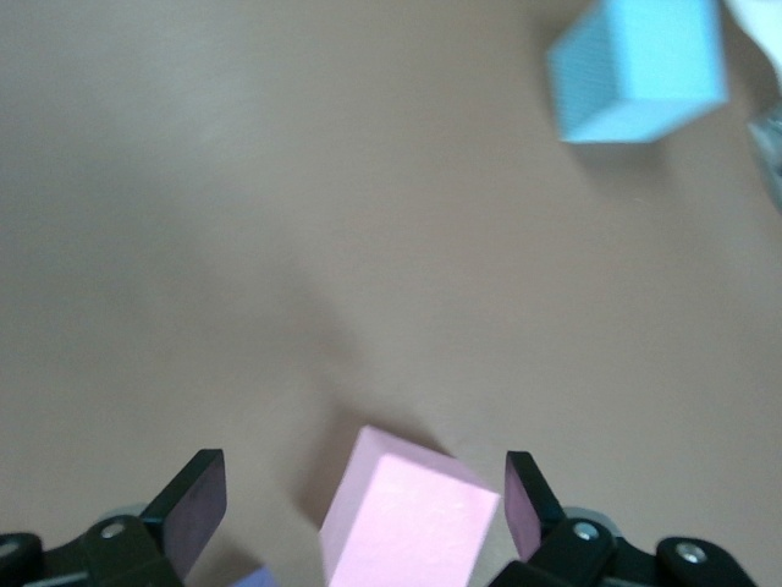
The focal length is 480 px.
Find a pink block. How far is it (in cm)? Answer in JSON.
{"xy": [411, 513], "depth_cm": 20.9}
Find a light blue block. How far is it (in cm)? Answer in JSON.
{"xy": [637, 70], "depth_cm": 24.7}
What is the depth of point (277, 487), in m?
0.254
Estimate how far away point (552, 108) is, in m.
0.301
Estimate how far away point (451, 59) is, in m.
0.289
